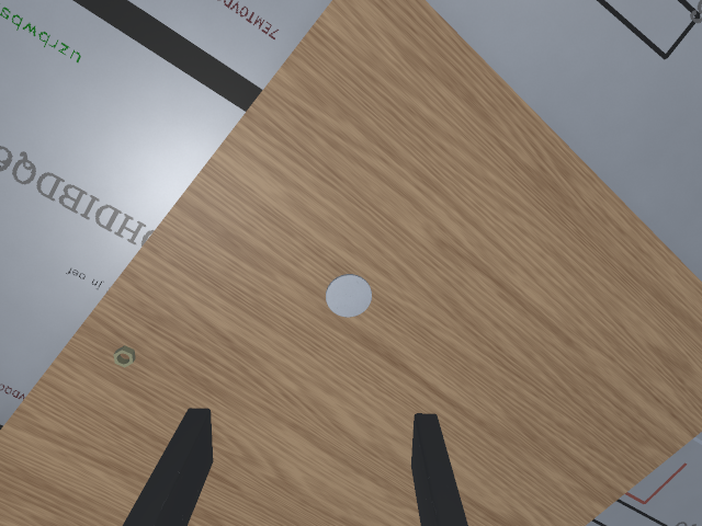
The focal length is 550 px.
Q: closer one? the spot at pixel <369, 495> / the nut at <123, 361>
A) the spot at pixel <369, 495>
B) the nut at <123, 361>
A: B) the nut at <123, 361>
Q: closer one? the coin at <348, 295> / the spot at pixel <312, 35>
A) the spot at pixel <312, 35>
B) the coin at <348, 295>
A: A) the spot at pixel <312, 35>
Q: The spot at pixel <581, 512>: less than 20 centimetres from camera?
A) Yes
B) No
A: B) No
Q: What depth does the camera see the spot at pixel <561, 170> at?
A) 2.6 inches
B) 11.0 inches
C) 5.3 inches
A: B) 11.0 inches
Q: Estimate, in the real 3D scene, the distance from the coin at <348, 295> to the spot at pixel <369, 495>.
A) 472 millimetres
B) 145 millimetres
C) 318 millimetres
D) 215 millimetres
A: B) 145 millimetres
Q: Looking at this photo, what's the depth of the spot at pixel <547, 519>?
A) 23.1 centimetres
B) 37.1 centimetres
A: B) 37.1 centimetres
